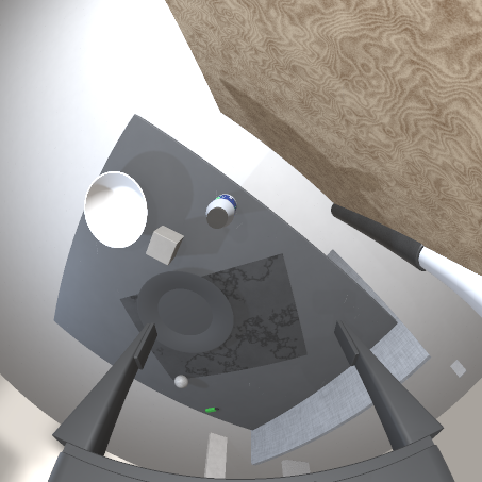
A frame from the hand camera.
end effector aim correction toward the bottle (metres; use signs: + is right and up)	(-0.035, 0.023)
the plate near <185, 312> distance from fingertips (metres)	0.447
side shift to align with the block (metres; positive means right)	-0.155
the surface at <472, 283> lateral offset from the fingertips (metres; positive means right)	0.416
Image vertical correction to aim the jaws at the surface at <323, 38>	up
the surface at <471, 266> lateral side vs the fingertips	right
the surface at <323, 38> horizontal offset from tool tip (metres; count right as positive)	0.077
